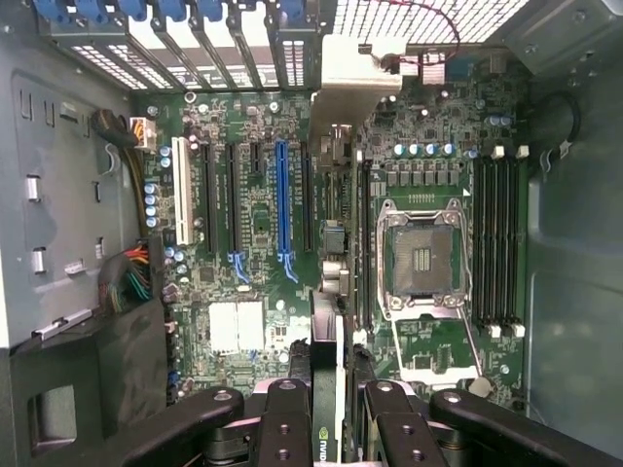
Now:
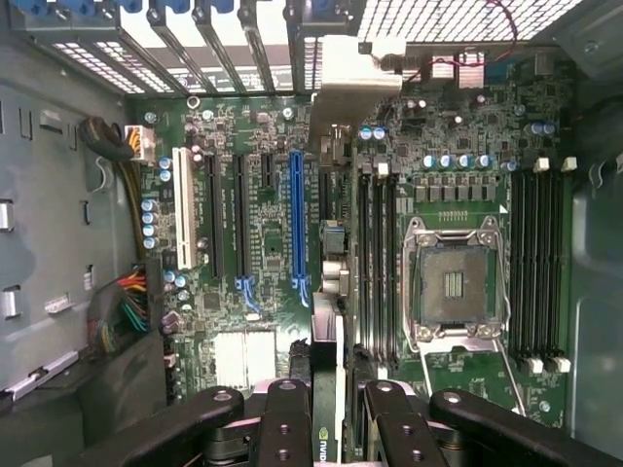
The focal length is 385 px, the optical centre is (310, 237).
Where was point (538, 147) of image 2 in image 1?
[497, 137]
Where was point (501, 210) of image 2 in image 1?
[465, 193]
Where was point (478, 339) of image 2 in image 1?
[444, 307]
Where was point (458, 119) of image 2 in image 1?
[424, 112]
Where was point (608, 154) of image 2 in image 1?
[556, 142]
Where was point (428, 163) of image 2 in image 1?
[399, 151]
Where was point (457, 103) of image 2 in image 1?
[424, 98]
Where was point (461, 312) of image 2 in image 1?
[429, 284]
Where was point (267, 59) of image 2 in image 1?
[253, 59]
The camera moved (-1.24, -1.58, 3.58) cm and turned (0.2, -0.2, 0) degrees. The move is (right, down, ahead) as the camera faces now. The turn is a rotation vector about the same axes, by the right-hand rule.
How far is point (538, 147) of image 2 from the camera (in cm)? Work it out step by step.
Same point in image 1: (497, 137)
Lens distortion: small
Without the rotation = (497, 137) rotated by (-0.2, 0.2, 0) degrees = (498, 138)
Disparity in x = 498 - 538 = -40 px
Pixels from centre = 498 - 310 = 188 px
Depth = (focal length · move right - pixels from centre · move ahead) / disparity = (385 · (-1.24) - 188 · 3.58) / (-40) = (-477.4 - 673.04) / (-40) = -1150.44 / (-40) = 28.8 cm
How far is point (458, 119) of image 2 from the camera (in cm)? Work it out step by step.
Same point in image 1: (424, 112)
Lens distortion: small
Without the rotation = (424, 112) rotated by (-0.2, 0.2, 0) degrees = (425, 113)
Disparity in x = 425 - 458 = -33 px
Pixels from centre = 425 - 310 = 115 px
Depth = (focal length · move right - pixels from centre · move ahead) / disparity = (385 · (-1.24) - 115 · 3.58) / (-33) = (-477.4 - 411.7) / (-33) = -889.1 / (-33) = 26.9 cm
